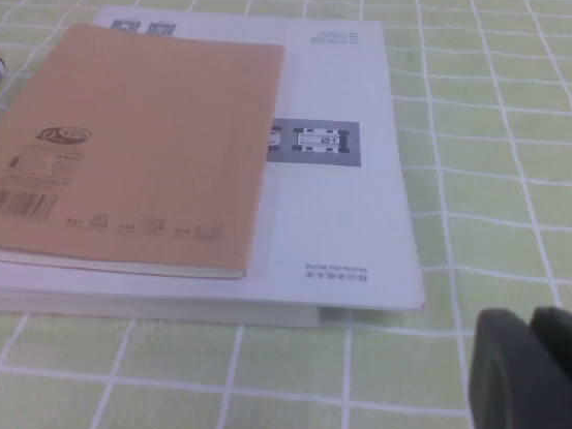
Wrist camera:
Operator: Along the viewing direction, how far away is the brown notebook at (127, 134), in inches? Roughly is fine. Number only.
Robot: 13
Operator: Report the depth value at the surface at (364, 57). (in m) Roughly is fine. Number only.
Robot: 0.43
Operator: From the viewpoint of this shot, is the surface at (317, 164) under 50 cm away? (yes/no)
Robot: Yes
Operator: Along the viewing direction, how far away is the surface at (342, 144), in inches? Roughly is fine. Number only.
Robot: 14
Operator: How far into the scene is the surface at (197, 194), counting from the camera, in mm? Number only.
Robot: 301
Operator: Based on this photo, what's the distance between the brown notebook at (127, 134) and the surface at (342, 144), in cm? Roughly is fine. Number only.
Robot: 12
